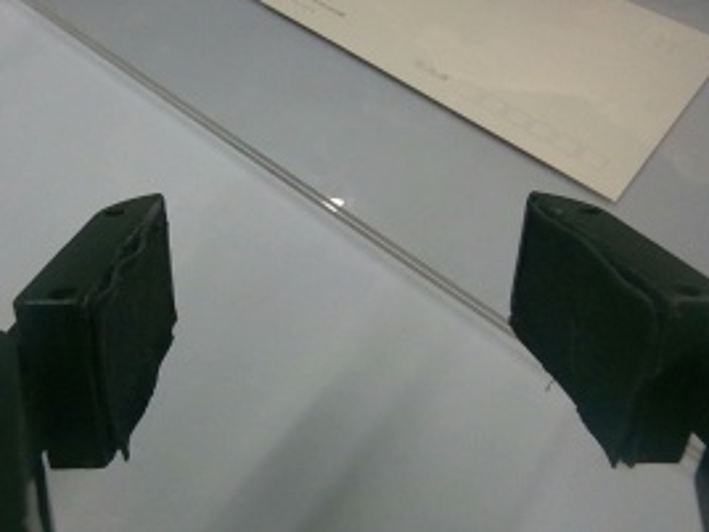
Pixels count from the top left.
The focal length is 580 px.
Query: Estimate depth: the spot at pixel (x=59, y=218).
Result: about 0.164 metres
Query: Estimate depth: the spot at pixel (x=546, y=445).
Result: about 0.146 metres
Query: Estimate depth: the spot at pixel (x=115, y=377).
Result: about 0.074 metres
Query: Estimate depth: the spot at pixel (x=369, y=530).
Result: about 0.127 metres
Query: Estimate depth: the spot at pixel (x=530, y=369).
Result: about 0.158 metres
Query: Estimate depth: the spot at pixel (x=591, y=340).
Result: about 0.088 metres
